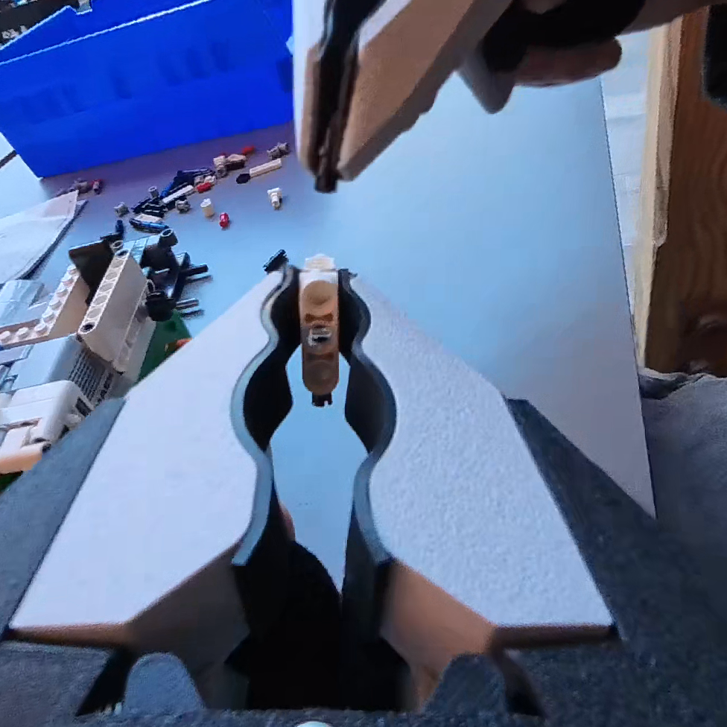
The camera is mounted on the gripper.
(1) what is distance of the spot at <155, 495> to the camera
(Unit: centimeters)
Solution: 7.8 centimeters
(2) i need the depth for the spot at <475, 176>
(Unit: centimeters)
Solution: 34.6 centimeters
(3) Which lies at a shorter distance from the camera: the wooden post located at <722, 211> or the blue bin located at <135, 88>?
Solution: the blue bin
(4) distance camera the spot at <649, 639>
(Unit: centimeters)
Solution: 6.6 centimeters
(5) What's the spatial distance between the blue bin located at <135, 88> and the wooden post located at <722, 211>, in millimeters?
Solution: 781 millimeters
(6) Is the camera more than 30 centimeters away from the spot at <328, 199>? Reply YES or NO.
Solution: YES
